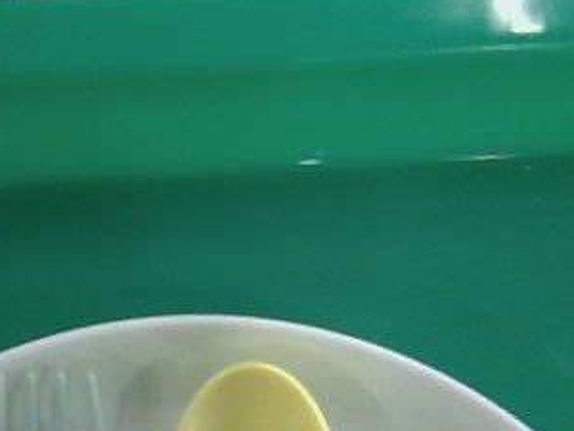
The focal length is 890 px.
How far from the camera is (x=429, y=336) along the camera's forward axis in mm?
181

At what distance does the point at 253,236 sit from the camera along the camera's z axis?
0.178m

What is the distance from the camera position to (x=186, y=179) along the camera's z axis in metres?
0.176

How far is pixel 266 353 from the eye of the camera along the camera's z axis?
0.162 m

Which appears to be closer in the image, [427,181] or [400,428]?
[400,428]

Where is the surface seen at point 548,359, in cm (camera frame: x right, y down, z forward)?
(5.2, 2.9, 18.5)

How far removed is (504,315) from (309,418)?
52 millimetres

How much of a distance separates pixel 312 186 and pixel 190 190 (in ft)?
0.082

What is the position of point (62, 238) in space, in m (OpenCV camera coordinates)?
(-0.044, 0.004, 0.170)

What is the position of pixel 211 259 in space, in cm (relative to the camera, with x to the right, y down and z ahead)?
(-1.5, 0.9, 17.6)

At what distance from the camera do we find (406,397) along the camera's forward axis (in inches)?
6.52

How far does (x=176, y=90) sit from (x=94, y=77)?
0.015m

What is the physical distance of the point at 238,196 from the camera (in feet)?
0.588

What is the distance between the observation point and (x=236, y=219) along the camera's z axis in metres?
0.178

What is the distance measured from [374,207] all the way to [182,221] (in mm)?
39

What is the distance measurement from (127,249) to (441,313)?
0.064 meters

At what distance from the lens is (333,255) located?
18.1 centimetres

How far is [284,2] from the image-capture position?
0.510 feet

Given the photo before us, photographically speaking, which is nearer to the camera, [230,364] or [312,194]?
[230,364]

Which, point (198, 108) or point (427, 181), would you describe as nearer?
point (198, 108)

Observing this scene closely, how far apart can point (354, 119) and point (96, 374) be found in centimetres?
6.8
